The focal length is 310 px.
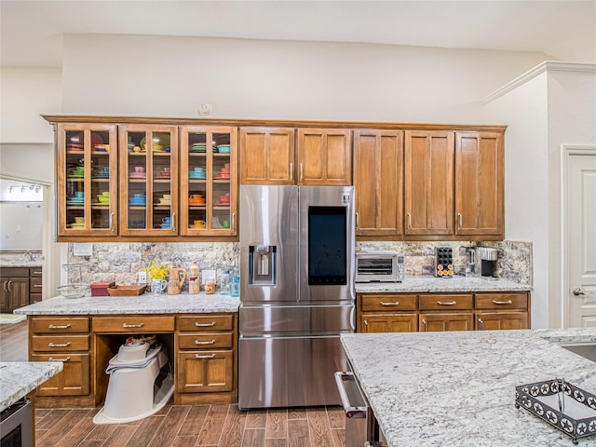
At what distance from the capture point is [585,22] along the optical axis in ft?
9.97

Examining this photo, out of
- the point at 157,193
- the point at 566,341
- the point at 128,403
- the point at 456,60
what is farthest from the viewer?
the point at 456,60

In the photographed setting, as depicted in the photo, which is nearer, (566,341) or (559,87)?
(566,341)

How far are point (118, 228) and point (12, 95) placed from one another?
2.34m

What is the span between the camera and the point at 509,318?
115 inches

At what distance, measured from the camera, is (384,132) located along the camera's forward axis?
10.3 feet

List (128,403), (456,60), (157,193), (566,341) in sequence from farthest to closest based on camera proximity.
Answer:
(456,60) → (157,193) → (128,403) → (566,341)

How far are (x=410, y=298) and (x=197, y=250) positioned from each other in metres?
2.14

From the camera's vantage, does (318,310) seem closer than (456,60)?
Yes

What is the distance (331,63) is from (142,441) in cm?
381

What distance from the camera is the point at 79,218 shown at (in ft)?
9.59

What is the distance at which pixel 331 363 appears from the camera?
2666 millimetres

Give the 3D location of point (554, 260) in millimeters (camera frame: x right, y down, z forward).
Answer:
(2252, 323, 2756)

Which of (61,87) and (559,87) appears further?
(61,87)

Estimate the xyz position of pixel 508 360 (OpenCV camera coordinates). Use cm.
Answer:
(89, 58, 133)

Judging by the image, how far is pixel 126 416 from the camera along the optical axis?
2496mm

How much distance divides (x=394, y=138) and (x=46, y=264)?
5.64m

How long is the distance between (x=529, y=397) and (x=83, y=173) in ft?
11.4

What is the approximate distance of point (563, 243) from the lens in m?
2.74

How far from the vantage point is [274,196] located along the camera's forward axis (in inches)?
105

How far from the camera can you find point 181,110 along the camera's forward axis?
3.29 m

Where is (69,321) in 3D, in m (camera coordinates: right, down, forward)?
(-1.86, 0.80, 2.55)

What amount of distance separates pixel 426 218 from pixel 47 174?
18.0 ft
